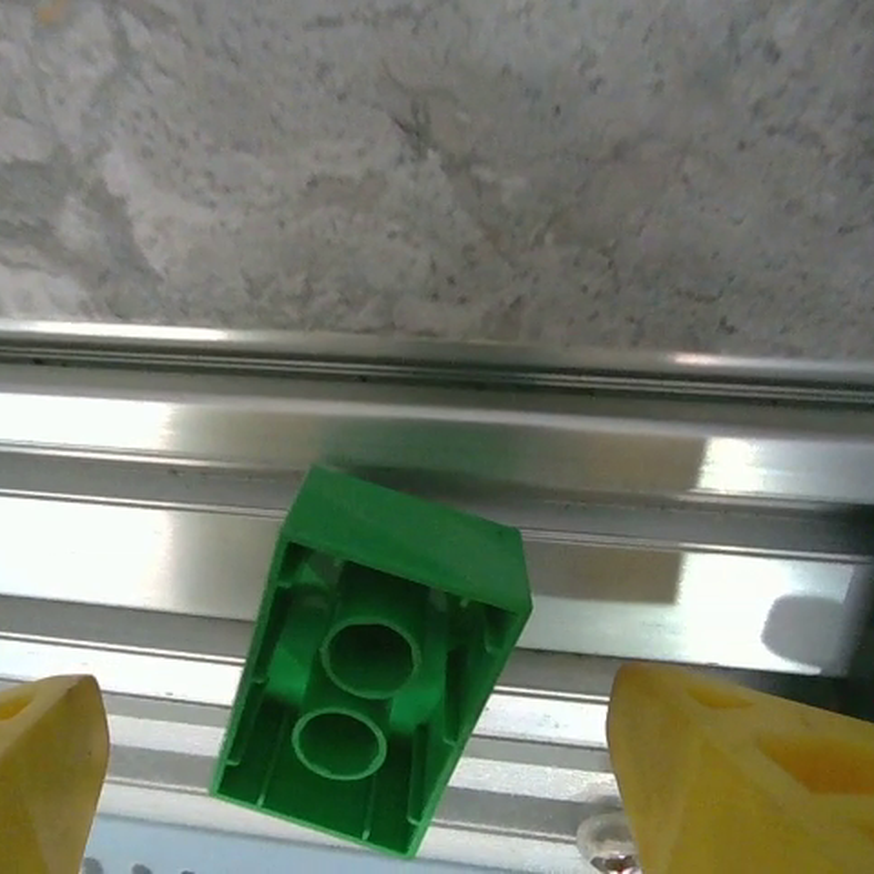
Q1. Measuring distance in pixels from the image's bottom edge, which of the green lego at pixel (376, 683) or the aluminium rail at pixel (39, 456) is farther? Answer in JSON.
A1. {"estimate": "the aluminium rail"}

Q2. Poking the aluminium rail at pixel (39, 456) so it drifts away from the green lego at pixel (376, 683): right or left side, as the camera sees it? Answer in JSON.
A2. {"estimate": "right"}

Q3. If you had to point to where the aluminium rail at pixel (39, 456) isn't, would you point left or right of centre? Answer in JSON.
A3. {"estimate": "right"}

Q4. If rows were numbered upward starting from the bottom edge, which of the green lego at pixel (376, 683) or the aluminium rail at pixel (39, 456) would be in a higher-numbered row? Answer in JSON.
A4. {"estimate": "the aluminium rail"}

